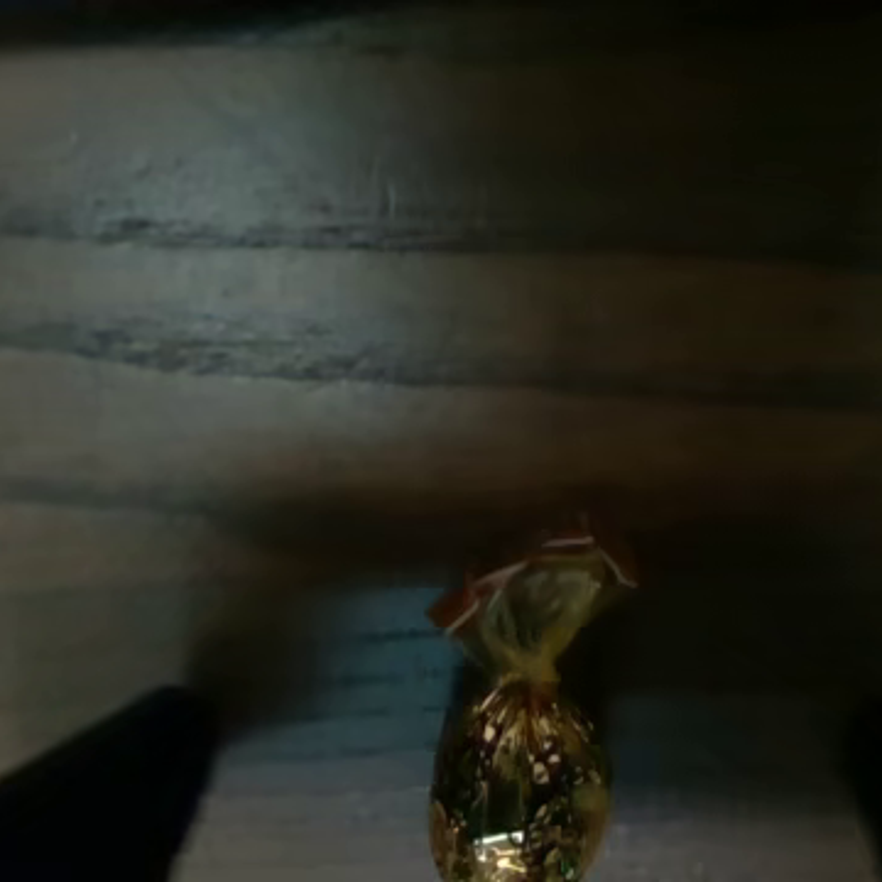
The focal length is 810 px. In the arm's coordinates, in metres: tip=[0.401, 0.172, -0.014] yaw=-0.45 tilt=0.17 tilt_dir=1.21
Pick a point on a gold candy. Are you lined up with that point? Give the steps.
Gold candy: pixel (523, 746)
Spot straight below the gripper: (539, 694)
Error right in the picture ~ -0.001 m
Error up in the picture ~ 0.003 m
Picture right, in the arm's axes = (cos(yaw), sin(yaw)) = (cos(-0.45), sin(-0.45)) = (0.900, -0.435)
Picture up, in the arm's axes = (-sin(yaw), cos(yaw)) = (0.435, 0.900)
Move = error right * picture right + error up * picture up = -0.001 * (0.900, -0.435) + 0.003 * (0.435, 0.900) = (0.000, 0.003) m
Target = tip + move = (0.401, 0.172) + (0.000, 0.003) = (0.401, 0.175) m
Length of the move = sqrt(0.000**2 + 0.003**2) = 0.003 m
Lined up (within 0.02 m)? 0.003 < 0.02, so yes
